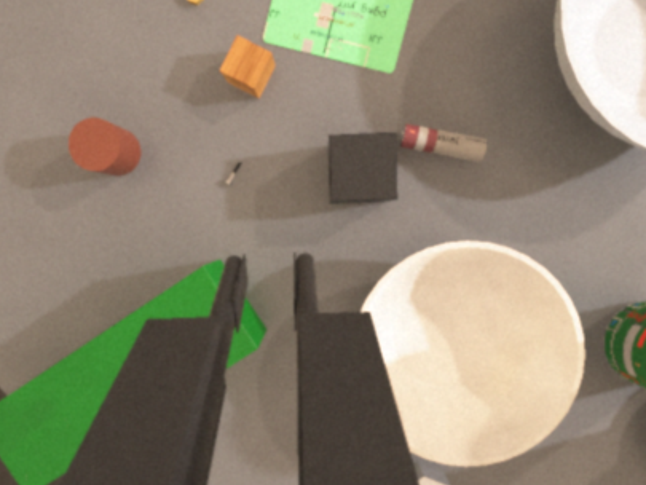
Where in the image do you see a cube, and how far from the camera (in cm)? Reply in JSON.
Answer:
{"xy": [362, 168], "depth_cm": 25.0}

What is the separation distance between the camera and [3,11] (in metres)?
0.280

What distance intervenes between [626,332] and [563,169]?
10.4 centimetres

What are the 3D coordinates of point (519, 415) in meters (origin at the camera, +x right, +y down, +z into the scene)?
(0.114, 0.101, 0.266)

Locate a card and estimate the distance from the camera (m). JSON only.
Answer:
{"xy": [338, 15], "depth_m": 0.281}

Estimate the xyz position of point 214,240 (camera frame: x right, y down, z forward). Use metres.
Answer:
(-0.072, -0.002, 0.289)

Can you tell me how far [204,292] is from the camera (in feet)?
0.807

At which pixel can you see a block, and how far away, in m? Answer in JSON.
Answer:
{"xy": [83, 378], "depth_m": 0.248}

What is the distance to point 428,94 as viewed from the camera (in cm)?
28.5

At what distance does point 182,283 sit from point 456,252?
0.157 meters

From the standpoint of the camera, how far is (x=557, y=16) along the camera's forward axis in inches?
9.30

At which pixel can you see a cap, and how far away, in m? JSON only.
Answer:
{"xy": [104, 147], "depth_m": 0.255}

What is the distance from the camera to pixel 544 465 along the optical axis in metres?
0.298

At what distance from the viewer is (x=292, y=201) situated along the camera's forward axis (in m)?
0.288

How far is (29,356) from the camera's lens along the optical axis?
29.2cm

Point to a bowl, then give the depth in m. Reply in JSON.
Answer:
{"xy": [477, 351], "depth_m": 0.290}

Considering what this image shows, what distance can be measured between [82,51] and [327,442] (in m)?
0.309

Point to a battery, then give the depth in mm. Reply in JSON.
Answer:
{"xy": [442, 142], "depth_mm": 273}

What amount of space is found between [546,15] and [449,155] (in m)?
0.106

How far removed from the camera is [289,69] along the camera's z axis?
284 millimetres
